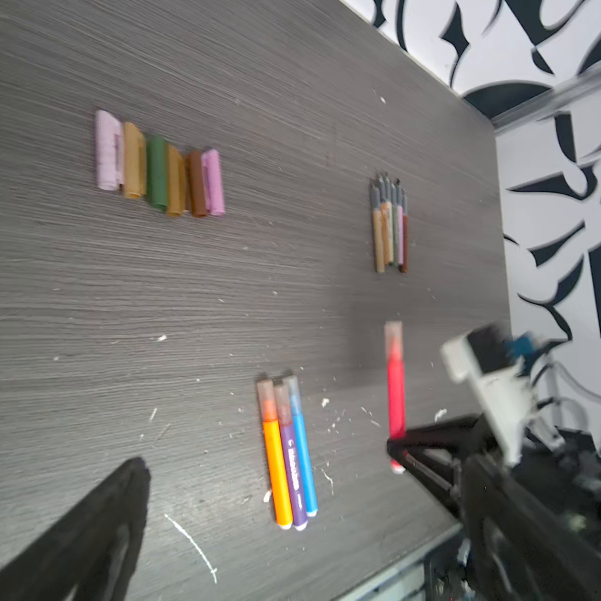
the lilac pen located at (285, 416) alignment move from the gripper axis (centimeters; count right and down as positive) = [-1, 17]
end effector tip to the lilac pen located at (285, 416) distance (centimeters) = 25
